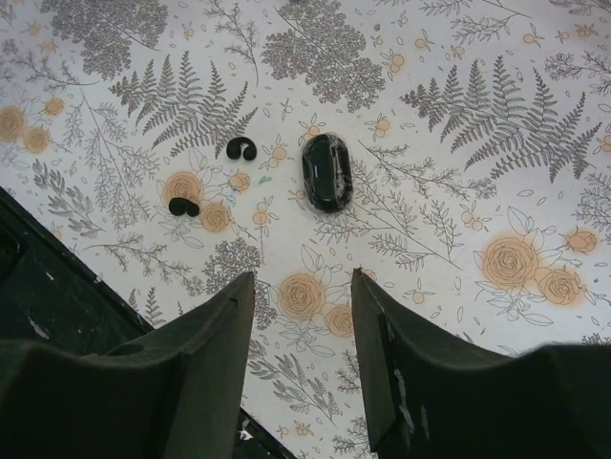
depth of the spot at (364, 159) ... 13 inches
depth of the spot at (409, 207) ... 12 inches
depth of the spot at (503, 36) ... 12 inches
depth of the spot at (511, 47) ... 12 inches
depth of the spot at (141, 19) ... 15 inches
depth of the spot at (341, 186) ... 12 inches
